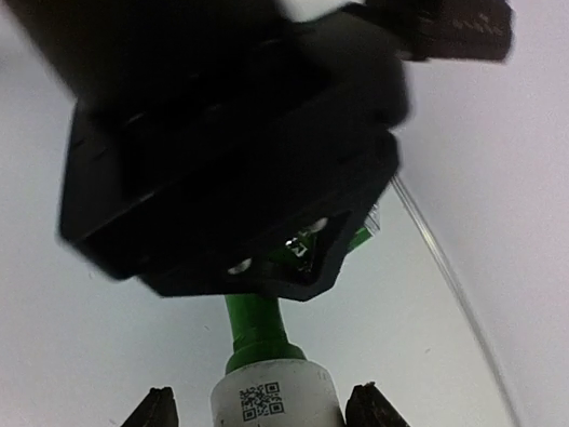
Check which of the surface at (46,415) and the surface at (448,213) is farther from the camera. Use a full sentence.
Between the surface at (46,415) and the surface at (448,213), the object deeper in the scene is the surface at (448,213).

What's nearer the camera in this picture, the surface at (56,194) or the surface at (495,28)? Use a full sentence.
Of the surface at (56,194) and the surface at (495,28), the lower depth value goes to the surface at (495,28).

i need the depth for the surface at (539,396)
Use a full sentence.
The distance from the camera to the surface at (539,396) comes out to 43.5 centimeters.

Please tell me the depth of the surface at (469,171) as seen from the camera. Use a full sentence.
The distance between the lens and the surface at (469,171) is 45.2 centimeters.

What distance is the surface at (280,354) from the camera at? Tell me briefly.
The surface at (280,354) sits 9.8 centimeters from the camera.

